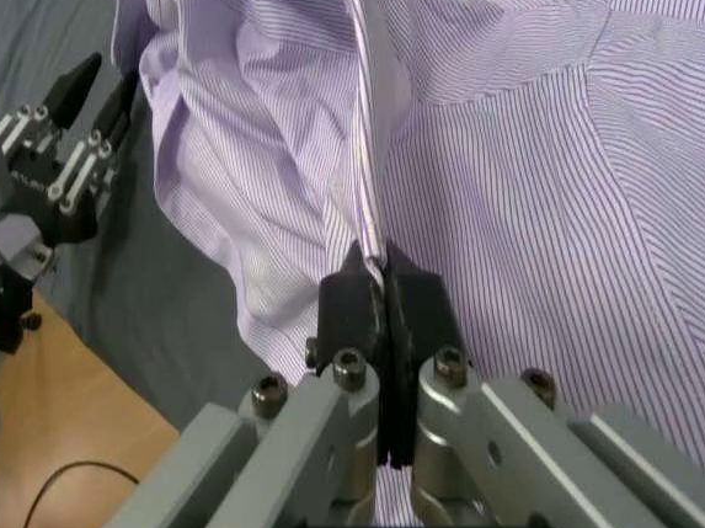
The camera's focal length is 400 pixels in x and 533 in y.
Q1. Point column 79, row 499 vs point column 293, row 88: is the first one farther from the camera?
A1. yep

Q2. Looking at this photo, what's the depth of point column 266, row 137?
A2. 23.1 cm

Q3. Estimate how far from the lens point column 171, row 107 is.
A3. 26.9 cm

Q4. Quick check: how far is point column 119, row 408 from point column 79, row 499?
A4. 20.8 cm

